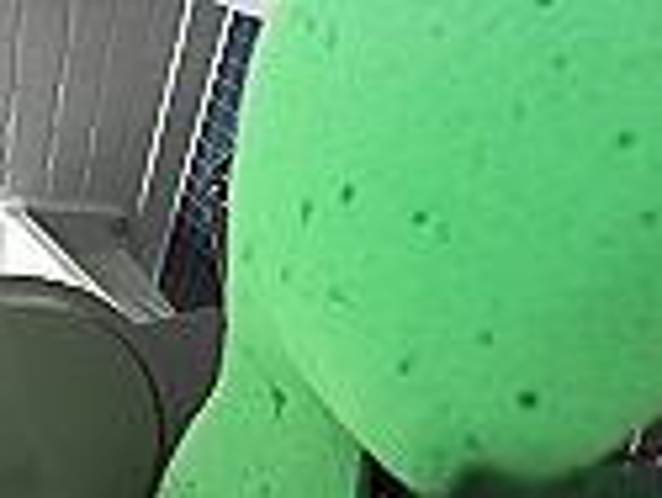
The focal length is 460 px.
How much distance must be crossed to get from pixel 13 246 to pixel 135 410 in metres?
0.947

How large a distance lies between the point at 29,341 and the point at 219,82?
3.447 ft

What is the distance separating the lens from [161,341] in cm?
23.1

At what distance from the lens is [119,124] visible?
104.8 centimetres

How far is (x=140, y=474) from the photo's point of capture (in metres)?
0.191

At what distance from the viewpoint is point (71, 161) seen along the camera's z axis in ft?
3.334

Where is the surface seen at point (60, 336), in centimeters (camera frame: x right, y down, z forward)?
(-10.9, 3.5, 18.5)

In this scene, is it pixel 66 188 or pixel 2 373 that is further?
pixel 66 188

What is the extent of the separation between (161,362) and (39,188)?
3.126 ft

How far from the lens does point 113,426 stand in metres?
0.190

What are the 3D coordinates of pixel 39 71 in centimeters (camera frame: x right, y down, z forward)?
(-57.6, -35.1, 91.4)

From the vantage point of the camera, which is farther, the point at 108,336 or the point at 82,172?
the point at 82,172

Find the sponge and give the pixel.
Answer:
[495, 225]

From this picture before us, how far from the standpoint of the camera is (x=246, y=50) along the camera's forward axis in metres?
1.052

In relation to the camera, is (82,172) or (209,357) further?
(82,172)

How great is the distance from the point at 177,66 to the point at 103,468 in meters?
1.085

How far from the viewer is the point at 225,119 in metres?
1.117

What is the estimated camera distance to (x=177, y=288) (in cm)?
128.8
